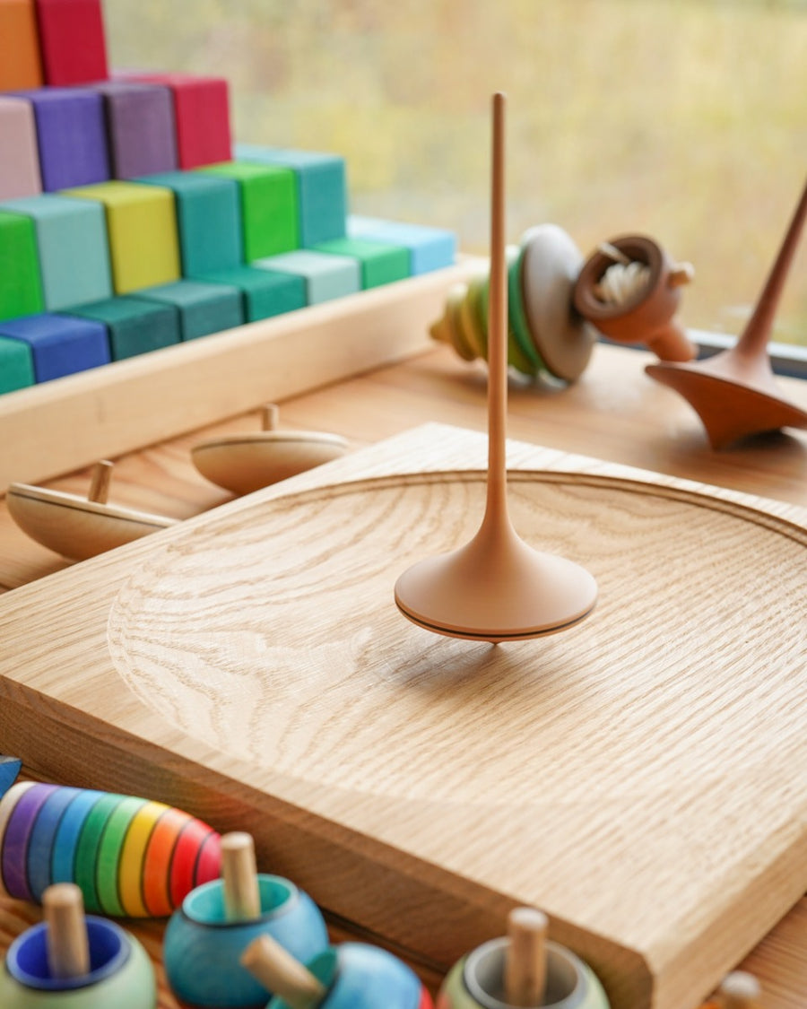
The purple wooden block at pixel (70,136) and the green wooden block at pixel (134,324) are 10.1 centimetres apart.
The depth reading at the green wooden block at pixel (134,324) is 80.2 centimetres.
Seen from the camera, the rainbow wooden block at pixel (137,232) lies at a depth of 83.2 centimetres.
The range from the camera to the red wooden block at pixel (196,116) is 89.6 centimetres.
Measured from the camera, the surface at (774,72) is 93.5 centimetres away.
